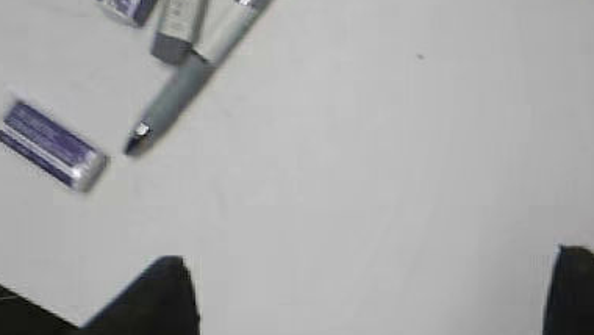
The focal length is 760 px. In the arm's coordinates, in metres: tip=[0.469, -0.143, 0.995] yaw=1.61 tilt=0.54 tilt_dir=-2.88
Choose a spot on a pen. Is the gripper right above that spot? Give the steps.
Pen: pixel (227, 32)
Where the gripper would land: (430, 258)
Gap right in the image ≈ -0.087 m
Gap up in the image ≈ 0.098 m
Image right, in the arm's axes = (cos(yaw), sin(yaw)) = (cos(1.61), sin(1.61)) = (-0.039, 0.999)
Image up, in the arm's axes = (-sin(yaw), cos(yaw)) = (-0.999, -0.039)
Move = gap right × image right + gap up × image up = -0.087 × (-0.039, 0.999) + 0.098 × (-0.999, -0.039) = (-0.095, -0.091) m
Target = tip + move = (0.469, -0.143) + (-0.095, -0.091) = (0.374, -0.234) m
Length of the move = √((-0.095)² + (-0.091)²) = 0.132 m
Lined up (within 0.02 m)? 0.132 ≥ 0.02, so no
